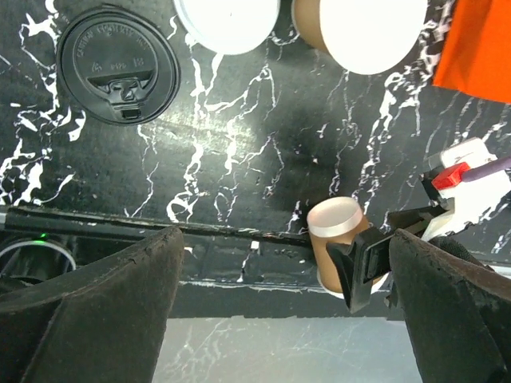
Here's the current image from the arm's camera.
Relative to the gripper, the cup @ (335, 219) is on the right.
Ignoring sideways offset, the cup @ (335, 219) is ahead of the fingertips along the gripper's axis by 14.0 centimetres.
